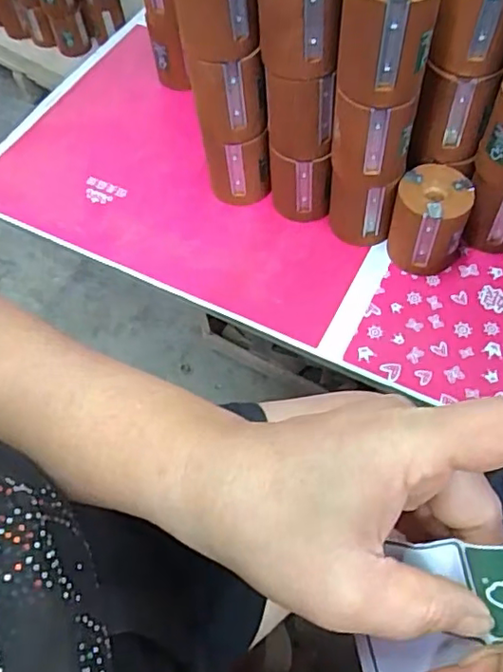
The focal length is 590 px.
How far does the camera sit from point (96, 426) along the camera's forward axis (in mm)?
211

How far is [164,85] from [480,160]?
1.572ft

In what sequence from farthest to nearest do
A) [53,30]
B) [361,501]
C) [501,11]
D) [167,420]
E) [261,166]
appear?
1. [53,30]
2. [261,166]
3. [501,11]
4. [167,420]
5. [361,501]

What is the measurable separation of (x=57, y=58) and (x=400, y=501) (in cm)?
155.7

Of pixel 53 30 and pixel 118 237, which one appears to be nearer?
pixel 118 237

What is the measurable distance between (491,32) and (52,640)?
569mm

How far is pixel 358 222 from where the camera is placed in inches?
26.91

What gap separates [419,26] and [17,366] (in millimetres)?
425

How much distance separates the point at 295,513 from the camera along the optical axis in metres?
0.171

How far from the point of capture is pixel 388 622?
17.2 centimetres

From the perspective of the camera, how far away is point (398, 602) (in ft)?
0.564

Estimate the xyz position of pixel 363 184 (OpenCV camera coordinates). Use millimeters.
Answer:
(121, -164, 631)

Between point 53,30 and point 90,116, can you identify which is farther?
point 53,30

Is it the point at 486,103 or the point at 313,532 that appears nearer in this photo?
the point at 313,532

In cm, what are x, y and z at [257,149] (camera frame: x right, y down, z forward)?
(0.7, -21.5, 67.7)

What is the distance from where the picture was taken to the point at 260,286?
2.262ft

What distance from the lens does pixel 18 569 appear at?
16.9cm

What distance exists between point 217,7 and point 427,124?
240mm

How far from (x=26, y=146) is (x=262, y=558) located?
0.800m

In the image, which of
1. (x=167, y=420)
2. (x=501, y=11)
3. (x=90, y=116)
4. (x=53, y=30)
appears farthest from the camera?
(x=53, y=30)

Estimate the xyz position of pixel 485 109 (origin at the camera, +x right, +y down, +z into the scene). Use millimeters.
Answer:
(239, -232, 585)

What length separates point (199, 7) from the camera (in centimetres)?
53.7

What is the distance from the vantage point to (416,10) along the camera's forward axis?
462mm
